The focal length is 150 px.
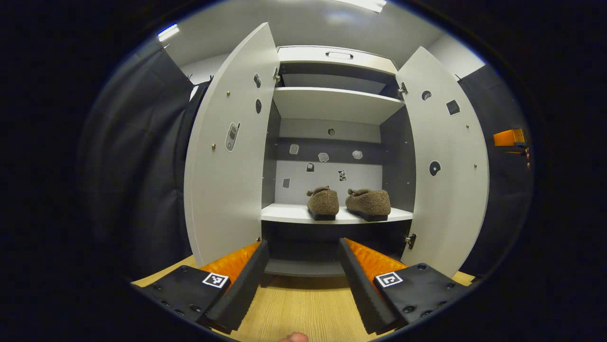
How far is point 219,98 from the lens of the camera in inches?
6.26

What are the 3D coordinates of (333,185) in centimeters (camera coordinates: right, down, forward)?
(13.8, 6.5, 67.8)

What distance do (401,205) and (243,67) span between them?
2.165ft

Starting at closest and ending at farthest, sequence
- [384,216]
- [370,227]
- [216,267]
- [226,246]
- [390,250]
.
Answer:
[216,267]
[226,246]
[384,216]
[390,250]
[370,227]

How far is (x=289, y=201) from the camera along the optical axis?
0.682 metres

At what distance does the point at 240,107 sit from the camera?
0.228 meters

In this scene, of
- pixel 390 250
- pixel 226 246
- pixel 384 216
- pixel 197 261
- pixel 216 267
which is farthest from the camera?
pixel 390 250

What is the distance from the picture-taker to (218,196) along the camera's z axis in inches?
7.49

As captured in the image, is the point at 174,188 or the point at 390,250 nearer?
the point at 390,250

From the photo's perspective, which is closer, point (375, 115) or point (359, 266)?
point (359, 266)

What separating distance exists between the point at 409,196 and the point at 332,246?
37.7 cm

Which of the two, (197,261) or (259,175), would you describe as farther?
(259,175)

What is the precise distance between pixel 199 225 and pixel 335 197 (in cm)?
30.5

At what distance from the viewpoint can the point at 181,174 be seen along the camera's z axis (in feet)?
2.388

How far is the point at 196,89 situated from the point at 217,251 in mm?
1376

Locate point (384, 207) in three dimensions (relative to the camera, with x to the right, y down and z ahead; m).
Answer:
(0.196, 0.095, 0.319)

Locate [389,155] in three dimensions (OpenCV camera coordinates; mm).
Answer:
(380, -87, 592)

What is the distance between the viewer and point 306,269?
1.255 ft

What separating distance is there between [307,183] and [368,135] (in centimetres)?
39.8

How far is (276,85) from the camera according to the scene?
47.1 centimetres

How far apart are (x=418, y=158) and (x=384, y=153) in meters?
0.265

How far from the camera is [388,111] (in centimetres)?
50.8

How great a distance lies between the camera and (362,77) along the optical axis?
498 millimetres
